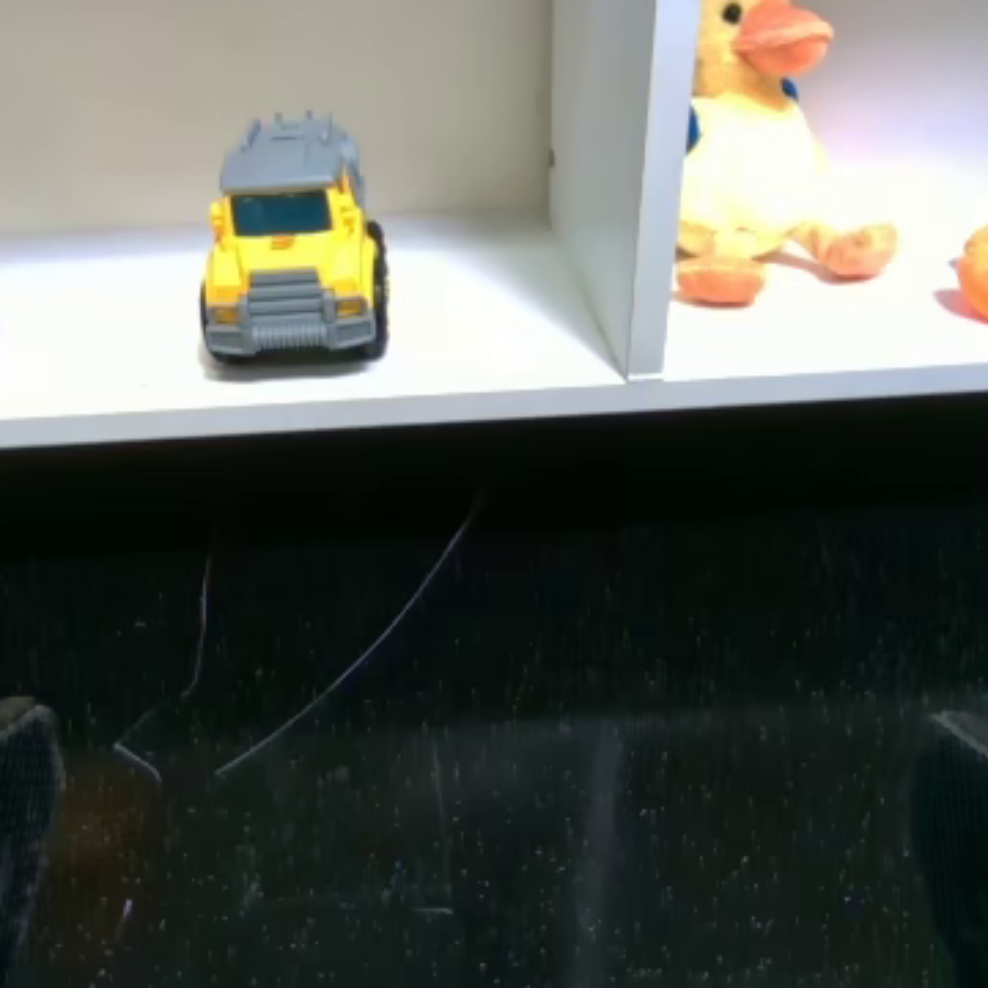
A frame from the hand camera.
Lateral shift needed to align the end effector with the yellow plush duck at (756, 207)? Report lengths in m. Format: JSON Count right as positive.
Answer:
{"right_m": 0.113}
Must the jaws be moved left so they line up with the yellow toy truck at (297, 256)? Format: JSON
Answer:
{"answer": true}
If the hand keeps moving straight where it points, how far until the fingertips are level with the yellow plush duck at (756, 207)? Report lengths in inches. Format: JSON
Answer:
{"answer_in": 12.3}
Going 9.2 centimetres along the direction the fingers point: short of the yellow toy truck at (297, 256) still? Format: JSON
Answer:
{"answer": true}
